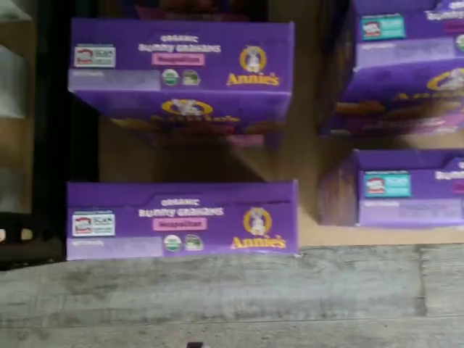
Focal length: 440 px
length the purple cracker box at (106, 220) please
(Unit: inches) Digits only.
5.3
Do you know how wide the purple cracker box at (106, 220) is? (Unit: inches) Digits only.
1.6
